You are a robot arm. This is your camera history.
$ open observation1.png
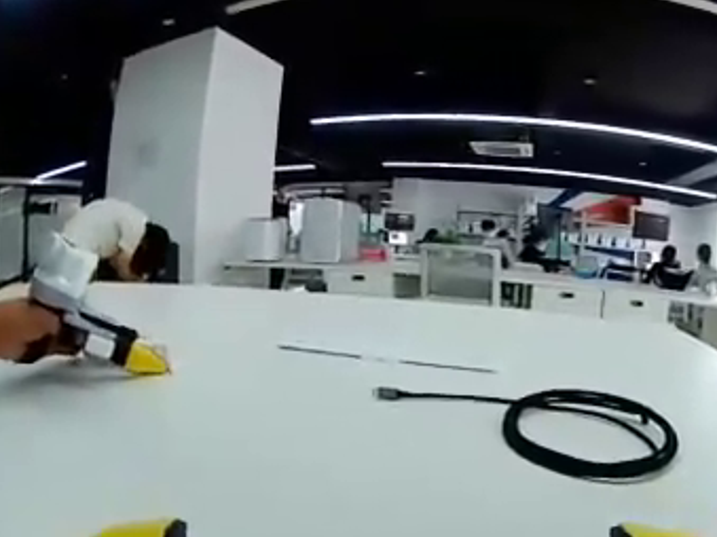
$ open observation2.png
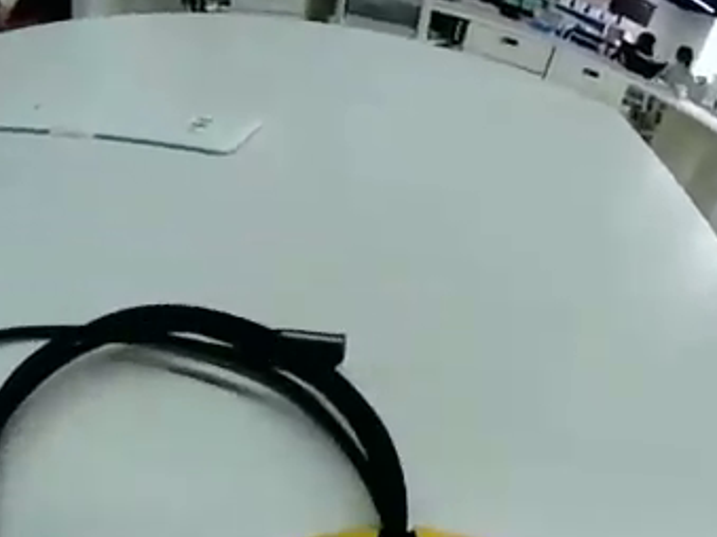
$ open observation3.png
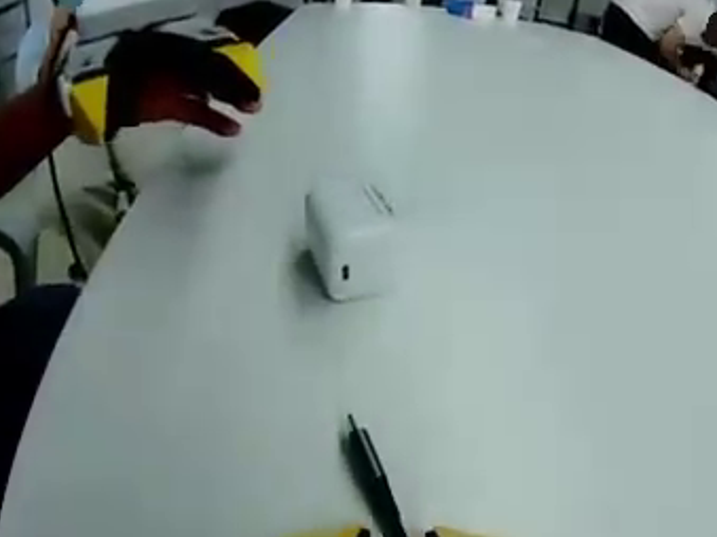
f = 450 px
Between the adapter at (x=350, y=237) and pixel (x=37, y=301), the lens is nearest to the adapter at (x=350, y=237).
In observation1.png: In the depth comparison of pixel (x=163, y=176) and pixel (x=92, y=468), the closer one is pixel (x=92, y=468).
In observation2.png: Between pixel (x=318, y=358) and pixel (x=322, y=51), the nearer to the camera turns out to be pixel (x=318, y=358).
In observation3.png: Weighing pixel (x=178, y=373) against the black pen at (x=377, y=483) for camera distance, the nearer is the black pen at (x=377, y=483).
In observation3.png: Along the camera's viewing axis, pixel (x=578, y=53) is three feet out.
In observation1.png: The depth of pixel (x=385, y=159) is nineteen feet.
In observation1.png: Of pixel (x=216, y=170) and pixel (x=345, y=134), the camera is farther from pixel (x=345, y=134).
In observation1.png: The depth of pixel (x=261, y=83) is twelve feet.
